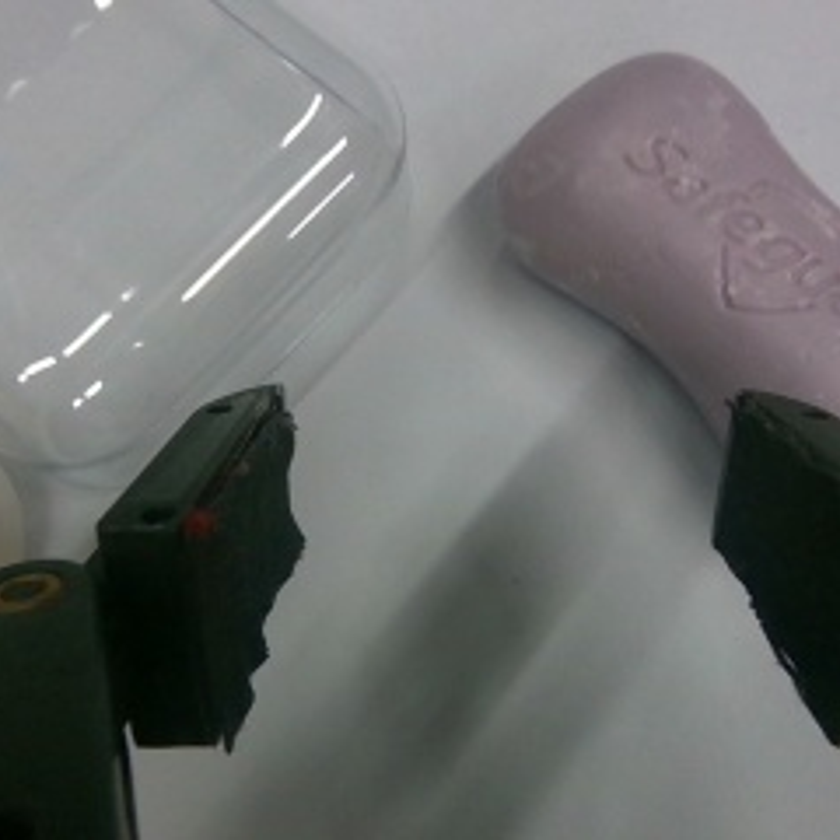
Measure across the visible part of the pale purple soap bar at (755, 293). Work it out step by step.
True span ≈ 3.7 cm
Opposite edges: (680, 376), (836, 206)
Span in the image = √((836 − 680)² + (376 − 206)²) = 231 px
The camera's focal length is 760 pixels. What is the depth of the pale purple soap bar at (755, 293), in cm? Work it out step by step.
Distance = focal length × true span / span in the image = 760 × 3.7 / 231 = 12.2 cm
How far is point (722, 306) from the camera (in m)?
0.121
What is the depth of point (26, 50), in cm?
16.0
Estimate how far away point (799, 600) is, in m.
0.080
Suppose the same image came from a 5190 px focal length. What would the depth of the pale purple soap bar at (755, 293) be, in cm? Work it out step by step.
Distance = focal length × true span / span in the image = 5190 × 3.7 / 231 = 83.1 cm
